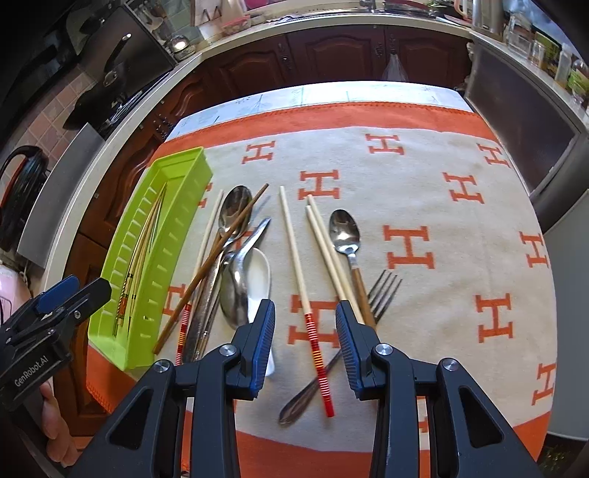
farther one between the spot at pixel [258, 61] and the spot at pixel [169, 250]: the spot at pixel [258, 61]
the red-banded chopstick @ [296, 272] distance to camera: 0.206 meters
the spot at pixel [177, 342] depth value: 0.207 meters
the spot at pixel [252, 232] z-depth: 0.241 meters
